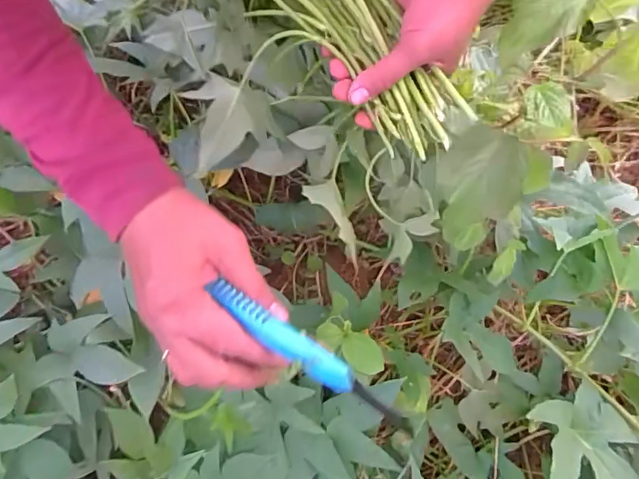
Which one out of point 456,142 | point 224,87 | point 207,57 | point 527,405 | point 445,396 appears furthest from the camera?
point 445,396

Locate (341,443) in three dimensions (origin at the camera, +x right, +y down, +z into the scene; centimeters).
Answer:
(2.3, 21.2, 50.5)

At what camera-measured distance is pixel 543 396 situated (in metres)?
0.56

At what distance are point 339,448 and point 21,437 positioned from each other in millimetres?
318

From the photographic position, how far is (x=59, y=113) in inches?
11.76

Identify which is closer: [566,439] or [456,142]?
[456,142]

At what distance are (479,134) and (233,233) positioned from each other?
202mm

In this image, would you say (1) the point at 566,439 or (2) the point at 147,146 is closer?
(2) the point at 147,146

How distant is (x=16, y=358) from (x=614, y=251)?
0.65m

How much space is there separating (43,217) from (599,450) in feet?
2.12

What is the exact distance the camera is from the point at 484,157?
1.212 feet

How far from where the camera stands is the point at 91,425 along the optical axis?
557 mm

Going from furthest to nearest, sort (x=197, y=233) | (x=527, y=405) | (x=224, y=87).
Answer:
(x=527, y=405), (x=224, y=87), (x=197, y=233)

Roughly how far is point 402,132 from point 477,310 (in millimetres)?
259

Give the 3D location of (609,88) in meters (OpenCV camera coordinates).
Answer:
(0.239, -0.124, 0.399)

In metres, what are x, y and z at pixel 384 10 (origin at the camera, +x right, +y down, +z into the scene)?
(0.052, -0.185, 0.391)

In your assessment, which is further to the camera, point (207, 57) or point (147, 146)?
point (207, 57)

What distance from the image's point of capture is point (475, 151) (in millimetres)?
372

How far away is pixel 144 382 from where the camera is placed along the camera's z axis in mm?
506

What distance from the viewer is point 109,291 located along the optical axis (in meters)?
0.52

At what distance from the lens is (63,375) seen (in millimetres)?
508

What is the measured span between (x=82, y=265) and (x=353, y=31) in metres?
0.36

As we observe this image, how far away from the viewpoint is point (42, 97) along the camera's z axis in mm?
298
